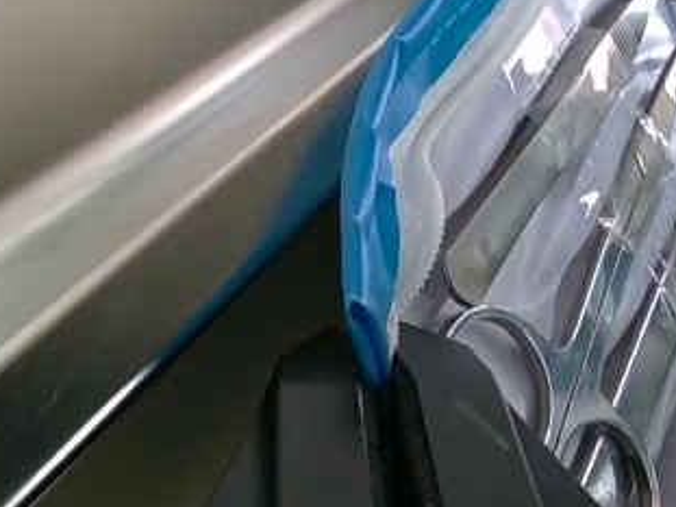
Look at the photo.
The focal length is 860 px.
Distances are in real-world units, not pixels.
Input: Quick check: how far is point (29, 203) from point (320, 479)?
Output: 70 mm.
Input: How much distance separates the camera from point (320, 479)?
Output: 66 mm.
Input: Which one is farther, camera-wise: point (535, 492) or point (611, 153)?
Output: Point (611, 153).
